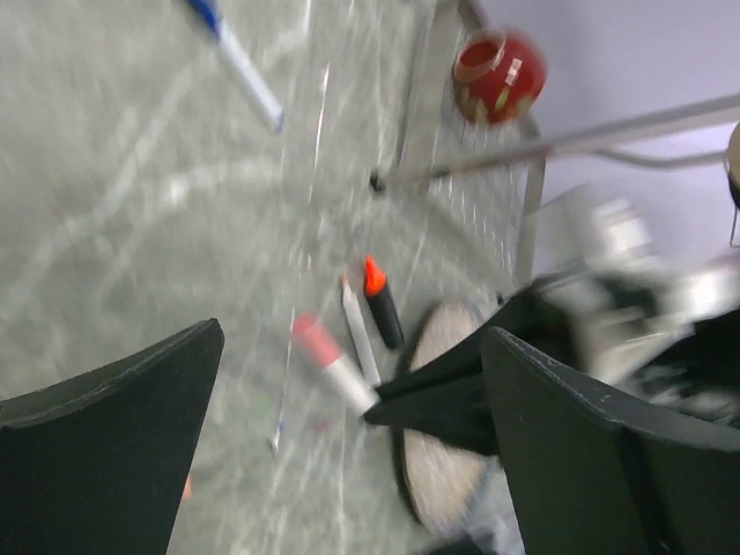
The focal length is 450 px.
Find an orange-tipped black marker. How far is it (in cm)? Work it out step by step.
Location: (378, 295)
Opposite edges: (366, 257), (395, 348)
Size in pixels = √((395 − 366)² + (348 − 257)²) = 96 px
True size ≈ 9.5 cm
Depth = focal length × true size ÷ size in pixels = 450 × 9.5 ÷ 96 = 44.5 cm
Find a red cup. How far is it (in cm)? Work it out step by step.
Location: (500, 74)
Opposite edges: (497, 34), (502, 122)
Size in pixels = √((502 − 497)² + (122 − 34)²) = 88 px
True size ≈ 9.6 cm
Depth = focal length × true size ÷ size in pixels = 450 × 9.6 ÷ 88 = 49.1 cm
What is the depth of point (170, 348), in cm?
11.4
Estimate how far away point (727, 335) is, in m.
0.190
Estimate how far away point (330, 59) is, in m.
0.398
